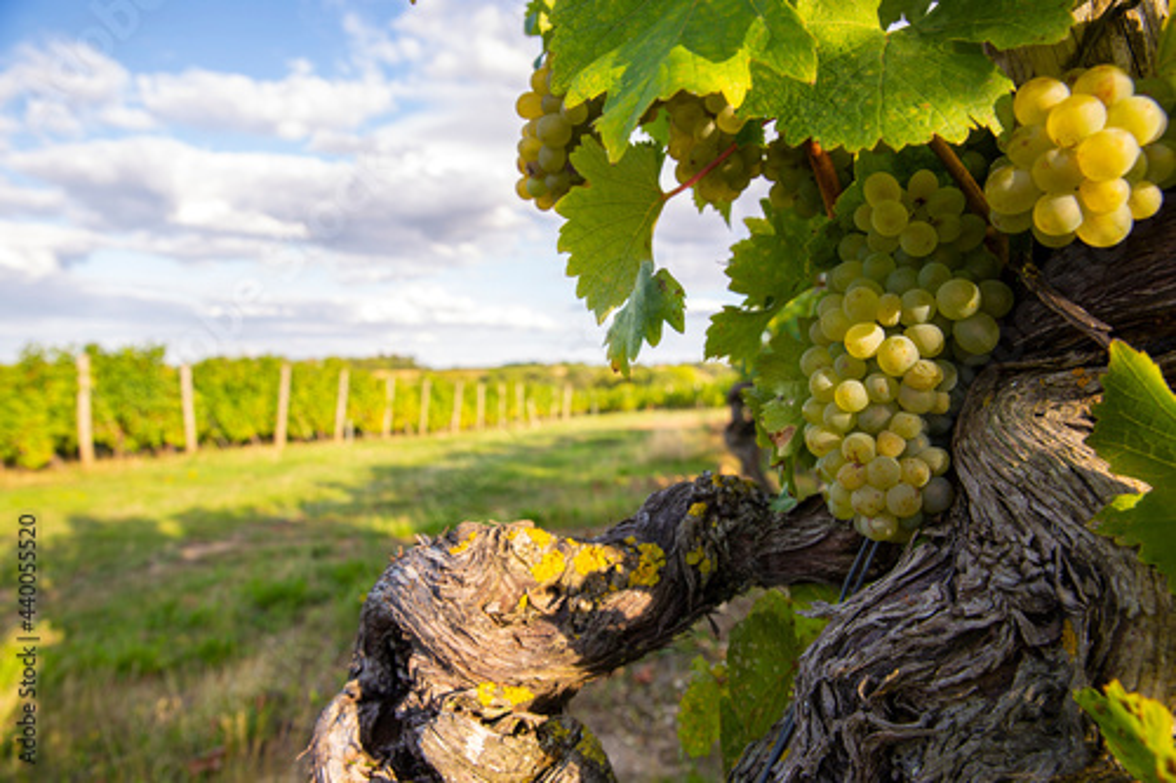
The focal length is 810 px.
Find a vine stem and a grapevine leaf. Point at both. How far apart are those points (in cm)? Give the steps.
Vine stem: pixel (824, 175), depth ≈ 37.7 cm
Grapevine leaf: pixel (610, 222), depth ≈ 40.8 cm
Offset in the image plane ≈ 9.9 cm
Depth offset = 40.8 - 37.7 = 3.1 cm
Straight-line distance = √(offset in the image plane² + depth offset²) = √(9.9² + 3.1²) = 10.4 cm
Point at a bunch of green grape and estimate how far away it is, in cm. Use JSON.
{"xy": [899, 353], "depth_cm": 34.9}
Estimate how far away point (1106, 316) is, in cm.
32.4
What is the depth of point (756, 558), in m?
0.499
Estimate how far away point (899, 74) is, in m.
0.301
